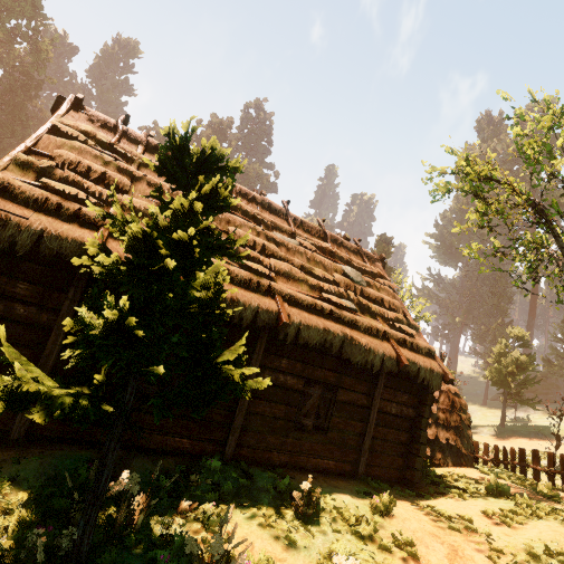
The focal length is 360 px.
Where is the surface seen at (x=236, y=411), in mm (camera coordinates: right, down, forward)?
(-1033, 2949, 8139)

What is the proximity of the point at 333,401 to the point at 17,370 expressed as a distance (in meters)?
7.44

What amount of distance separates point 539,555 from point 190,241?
8.50 meters

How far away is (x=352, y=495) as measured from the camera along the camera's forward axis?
8.12 meters

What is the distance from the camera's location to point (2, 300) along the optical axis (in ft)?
20.8

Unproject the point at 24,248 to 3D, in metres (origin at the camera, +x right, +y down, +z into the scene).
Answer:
(-4.41, -0.57, 6.20)

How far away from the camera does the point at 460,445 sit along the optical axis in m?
12.1

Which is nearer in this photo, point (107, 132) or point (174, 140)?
point (174, 140)

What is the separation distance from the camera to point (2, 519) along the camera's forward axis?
4.55 meters

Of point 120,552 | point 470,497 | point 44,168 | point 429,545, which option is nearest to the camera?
point 120,552

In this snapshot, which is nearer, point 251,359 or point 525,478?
point 251,359

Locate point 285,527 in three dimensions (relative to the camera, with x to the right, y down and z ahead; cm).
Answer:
(7, 442, 640)

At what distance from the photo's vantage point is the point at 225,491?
23.0 feet

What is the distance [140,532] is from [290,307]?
529 cm

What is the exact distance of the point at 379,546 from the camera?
6567mm

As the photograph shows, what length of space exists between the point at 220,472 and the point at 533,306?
7474 cm

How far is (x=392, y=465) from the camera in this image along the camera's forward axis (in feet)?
34.0

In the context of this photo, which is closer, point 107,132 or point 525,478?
point 107,132

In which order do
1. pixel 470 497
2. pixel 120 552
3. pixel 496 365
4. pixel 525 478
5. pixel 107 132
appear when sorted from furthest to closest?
pixel 496 365 > pixel 525 478 > pixel 107 132 > pixel 470 497 > pixel 120 552

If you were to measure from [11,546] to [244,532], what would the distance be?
132 inches

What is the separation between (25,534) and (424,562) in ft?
21.4

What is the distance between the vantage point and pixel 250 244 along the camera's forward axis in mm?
10026

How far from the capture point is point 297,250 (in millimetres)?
11446
